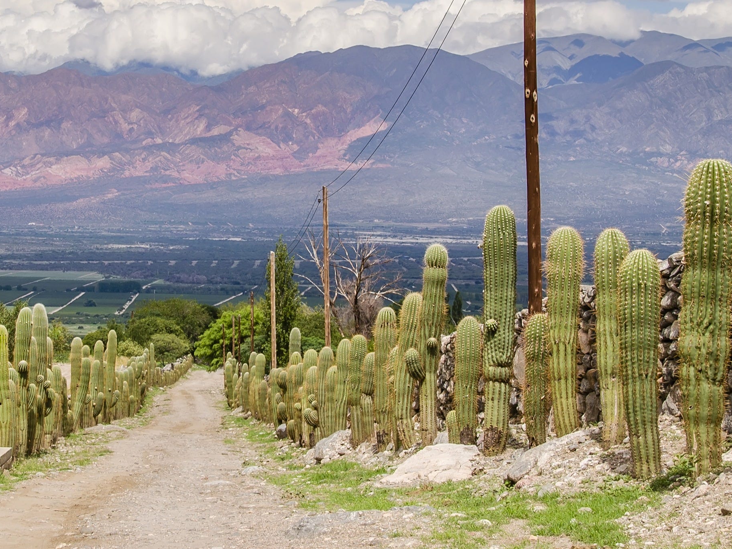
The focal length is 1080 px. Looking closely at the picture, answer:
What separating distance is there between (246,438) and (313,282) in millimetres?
15139

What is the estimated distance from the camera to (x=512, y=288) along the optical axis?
1425cm

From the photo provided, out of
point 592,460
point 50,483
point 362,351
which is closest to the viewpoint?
point 592,460

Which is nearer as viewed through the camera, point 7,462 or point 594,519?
point 594,519

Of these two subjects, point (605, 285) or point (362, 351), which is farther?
point (362, 351)

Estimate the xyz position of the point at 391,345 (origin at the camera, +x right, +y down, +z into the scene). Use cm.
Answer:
(38, 110, 1690)

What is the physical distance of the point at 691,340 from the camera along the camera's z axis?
9744mm

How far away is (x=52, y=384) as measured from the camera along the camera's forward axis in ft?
66.3

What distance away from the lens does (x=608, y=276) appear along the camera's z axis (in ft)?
37.9

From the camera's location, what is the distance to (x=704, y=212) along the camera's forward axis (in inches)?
371

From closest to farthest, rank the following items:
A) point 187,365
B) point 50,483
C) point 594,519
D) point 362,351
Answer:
point 594,519 < point 50,483 < point 362,351 < point 187,365

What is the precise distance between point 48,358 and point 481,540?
42.1ft

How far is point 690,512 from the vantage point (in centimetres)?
879

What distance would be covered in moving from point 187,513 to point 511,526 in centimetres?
396

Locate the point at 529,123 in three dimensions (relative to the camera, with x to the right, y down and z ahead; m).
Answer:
(2.19, -2.05, 15.07)

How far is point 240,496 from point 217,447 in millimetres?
9241

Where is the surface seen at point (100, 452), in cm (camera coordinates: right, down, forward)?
(-495, 334, 1971)

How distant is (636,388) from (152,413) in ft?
88.2

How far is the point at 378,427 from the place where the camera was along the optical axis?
54.7 ft

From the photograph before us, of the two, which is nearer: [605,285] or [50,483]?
[605,285]

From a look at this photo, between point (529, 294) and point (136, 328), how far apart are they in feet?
200

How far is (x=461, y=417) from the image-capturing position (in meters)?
14.8

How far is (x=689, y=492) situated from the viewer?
9455mm
